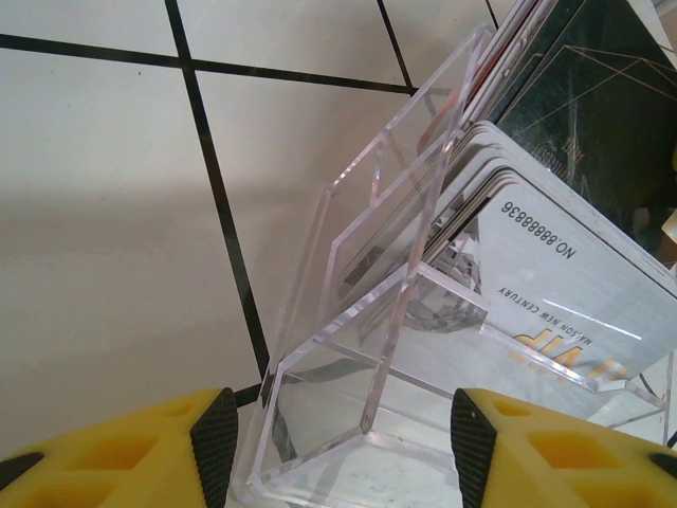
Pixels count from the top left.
### If I drew a straight line from the spot at (514, 370) to the spot at (635, 131), how long would it be, in centimetres? Just the number.
6.9

### Can you tell how far the spot at (150, 52) is from the camera, in centimetres? Just the number.
12.3

### From the camera, how far is the spot at (555, 64), in centimetres? Just the number.
9.5

### The spot at (67, 200) closer than 4 centimeters to the lens? Return a boolean.
False

### What's the range from the camera to the spot at (53, 122), in centimetres? Just the number.
10.3

### How far are the spot at (150, 52) and the spot at (67, 200) from each other, in centimetres? Just the number.
5.3

